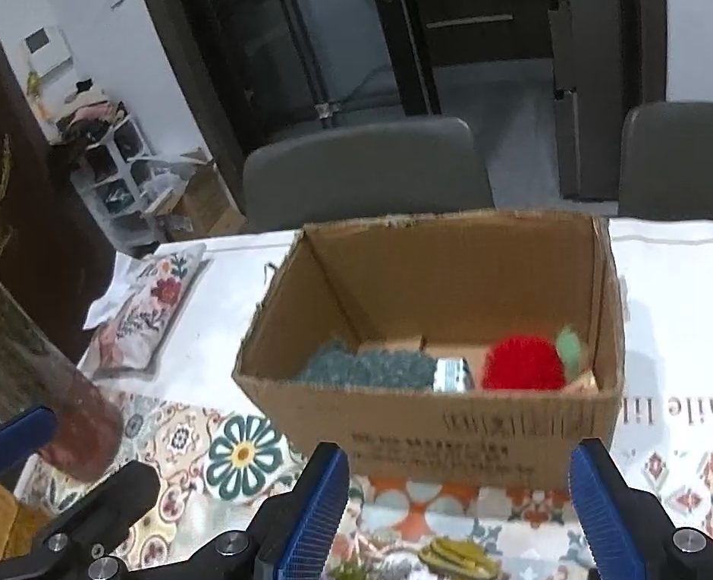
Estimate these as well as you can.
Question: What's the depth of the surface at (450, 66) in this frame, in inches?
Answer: ~118.7in

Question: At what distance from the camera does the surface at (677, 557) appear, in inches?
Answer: ~2.3in

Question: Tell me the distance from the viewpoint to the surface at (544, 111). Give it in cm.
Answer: ~232.6cm

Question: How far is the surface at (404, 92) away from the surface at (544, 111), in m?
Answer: ~1.323m

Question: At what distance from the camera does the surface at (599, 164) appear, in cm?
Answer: ~149.4cm

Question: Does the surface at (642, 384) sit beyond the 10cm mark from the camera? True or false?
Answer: true

